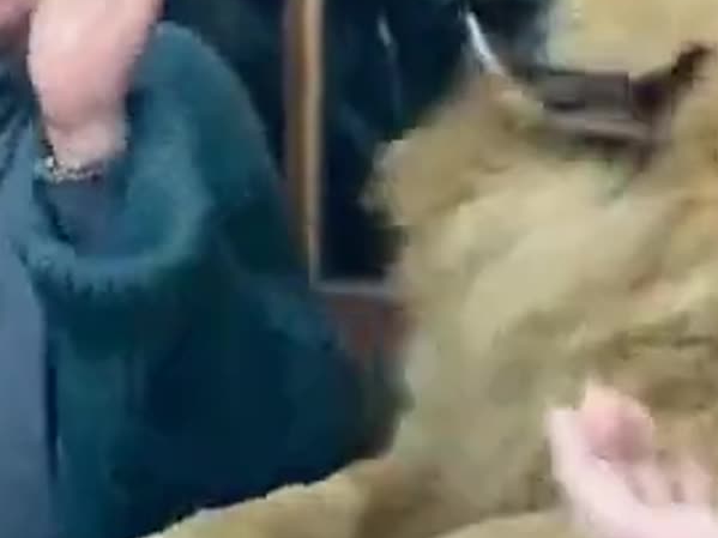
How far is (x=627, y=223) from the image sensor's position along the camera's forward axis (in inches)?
33.3

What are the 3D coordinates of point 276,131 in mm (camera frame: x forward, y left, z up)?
(1009, 40, 66)

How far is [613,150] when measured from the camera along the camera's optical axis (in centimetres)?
86

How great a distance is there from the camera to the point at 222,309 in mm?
950

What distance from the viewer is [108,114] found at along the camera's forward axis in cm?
89

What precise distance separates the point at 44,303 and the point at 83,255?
1.7 inches

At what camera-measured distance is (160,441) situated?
3.14ft

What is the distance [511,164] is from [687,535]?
1.24 feet

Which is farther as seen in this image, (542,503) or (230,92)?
(230,92)

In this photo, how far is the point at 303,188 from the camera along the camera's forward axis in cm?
101

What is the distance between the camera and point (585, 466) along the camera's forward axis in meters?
0.57

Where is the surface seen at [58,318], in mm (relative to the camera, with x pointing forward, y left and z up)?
(912, 131, -21)

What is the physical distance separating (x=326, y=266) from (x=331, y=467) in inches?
3.9

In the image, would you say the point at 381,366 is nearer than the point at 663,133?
No

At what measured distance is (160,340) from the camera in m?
0.92

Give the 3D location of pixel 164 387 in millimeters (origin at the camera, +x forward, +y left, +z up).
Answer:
(953, 88, -54)

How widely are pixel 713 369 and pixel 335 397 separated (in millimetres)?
235

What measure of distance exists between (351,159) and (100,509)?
20 centimetres

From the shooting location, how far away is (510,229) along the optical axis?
890mm

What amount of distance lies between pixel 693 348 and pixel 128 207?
9.7 inches
